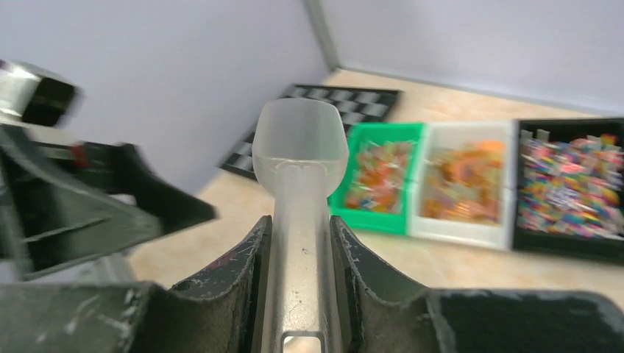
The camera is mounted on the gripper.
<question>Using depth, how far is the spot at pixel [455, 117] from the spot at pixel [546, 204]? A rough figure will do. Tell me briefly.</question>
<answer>Just about 25 cm.</answer>
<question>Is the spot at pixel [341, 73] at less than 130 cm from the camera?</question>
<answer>Yes</answer>
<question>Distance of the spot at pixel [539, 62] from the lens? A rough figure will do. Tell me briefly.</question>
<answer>53 cm or so.</answer>
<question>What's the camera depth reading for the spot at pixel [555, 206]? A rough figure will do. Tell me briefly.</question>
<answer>Looks like 40 cm.</answer>
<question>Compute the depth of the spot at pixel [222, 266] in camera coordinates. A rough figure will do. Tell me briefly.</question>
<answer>9 cm from the camera.</answer>
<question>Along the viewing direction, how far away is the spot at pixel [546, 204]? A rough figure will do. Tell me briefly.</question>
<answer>Somewhere near 40 cm.</answer>
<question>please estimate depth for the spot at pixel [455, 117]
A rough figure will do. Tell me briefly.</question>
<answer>60 cm.</answer>
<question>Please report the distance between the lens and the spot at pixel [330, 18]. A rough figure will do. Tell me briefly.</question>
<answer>81 cm from the camera.</answer>
